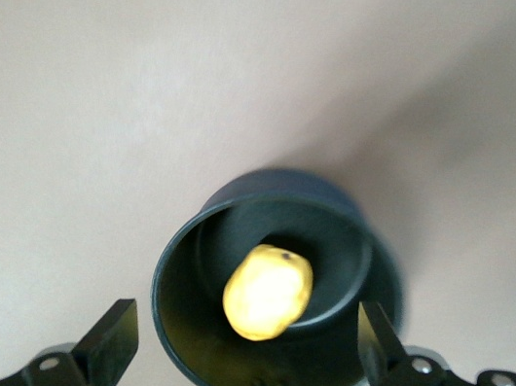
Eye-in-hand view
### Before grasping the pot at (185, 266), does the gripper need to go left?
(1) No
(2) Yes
2

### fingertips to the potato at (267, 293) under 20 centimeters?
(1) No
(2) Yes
2

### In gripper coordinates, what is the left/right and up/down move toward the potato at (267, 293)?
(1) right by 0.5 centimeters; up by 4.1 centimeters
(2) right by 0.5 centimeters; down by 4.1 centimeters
2

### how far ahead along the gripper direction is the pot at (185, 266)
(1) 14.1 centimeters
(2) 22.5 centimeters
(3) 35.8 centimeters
1

